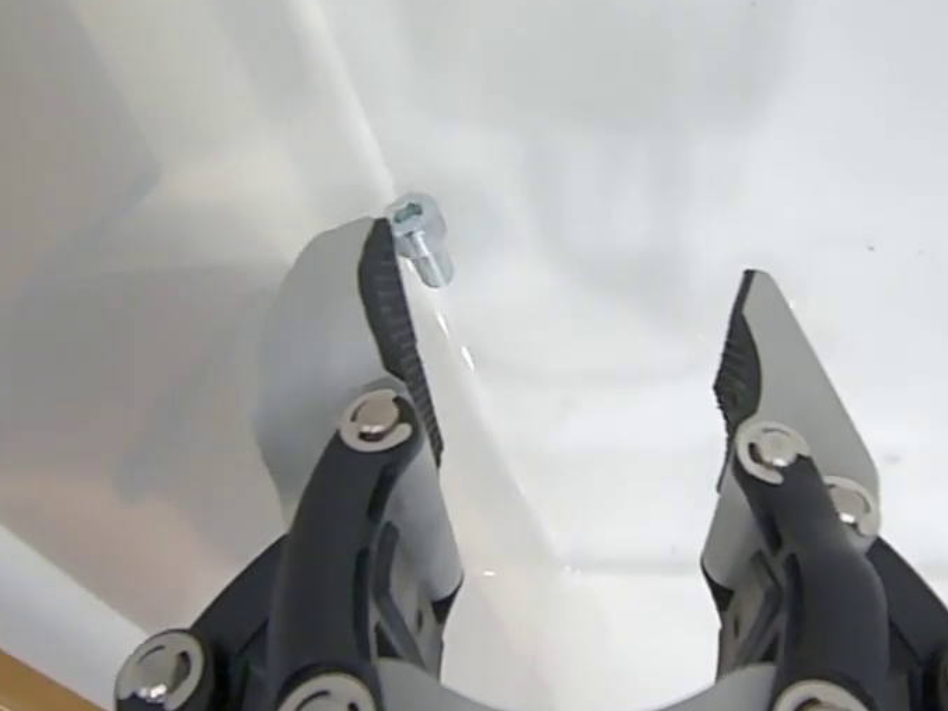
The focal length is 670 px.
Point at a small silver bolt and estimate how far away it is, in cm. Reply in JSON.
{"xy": [416, 220], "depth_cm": 14.8}
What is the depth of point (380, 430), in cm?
9.1
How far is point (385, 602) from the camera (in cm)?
7.6
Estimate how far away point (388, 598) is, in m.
0.077
